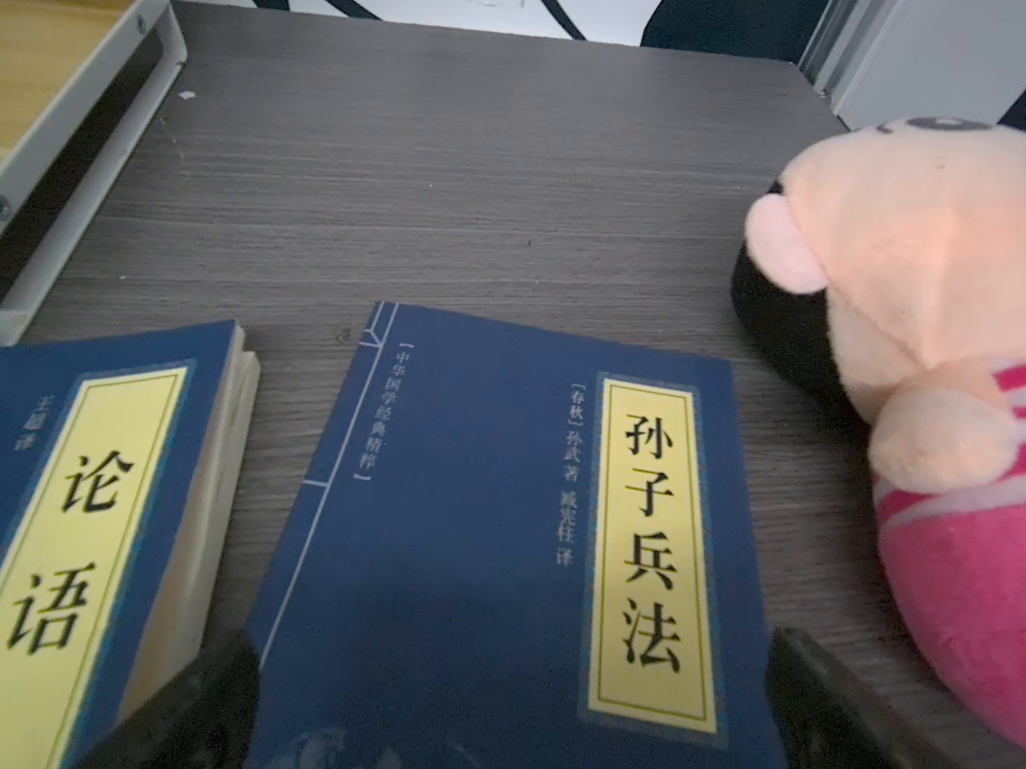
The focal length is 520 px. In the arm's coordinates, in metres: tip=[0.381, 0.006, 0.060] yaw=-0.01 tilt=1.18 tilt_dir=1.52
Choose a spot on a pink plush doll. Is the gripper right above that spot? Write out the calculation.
Pink plush doll: pixel (1014, 449)
Spot straight below the gripper: (496, 697)
Offset right in the picture ≈ 0.118 m
Offset up in the picture ≈ 0.039 m
Picture right, in the arm's axes = (cos(yaw), sin(yaw)) = (cos(-0.01), sin(-0.01)) = (1.000, -0.010)
Picture up, in the arm's axes = (-sin(yaw), cos(yaw)) = (0.010, 1.000)
Move = offset right × picture right + offset up × picture up = 0.118 × (1.000, -0.010) + 0.039 × (0.010, 1.000) = (0.118, 0.038) m
Target = tip + move = (0.381, 0.006) + (0.118, 0.038) = (0.499, 0.044) m
Distance to move = √(0.118² + 0.038²) = 0.124 m
Lined up (within 0.02 m)? 0.124 ≥ 0.02, so no
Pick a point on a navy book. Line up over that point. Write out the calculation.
Navy book: pixel (489, 529)
Spot straight below the gripper: (496, 697)
Offset right in the picture ≈ -0.002 m
Offset up in the picture ≈ 0.037 m
Picture right, in the arm's axes = (cos(yaw), sin(yaw)) = (cos(-0.01), sin(-0.01)) = (1.000, -0.010)
Picture up, in the arm's axes = (-sin(yaw), cos(yaw)) = (0.010, 1.000)
Move = offset right × picture right + offset up × picture up = -0.002 × (1.000, -0.010) + 0.037 × (0.010, 1.000) = (-0.002, 0.037) m
Target = tip + move = (0.381, 0.006) + (-0.002, 0.037) = (0.379, 0.043) m
Distance to move = √((-0.002)² + 0.037²) = 0.037 m
Lined up before the move (within 0.02 m)? 0.037 ≥ 0.02, so no
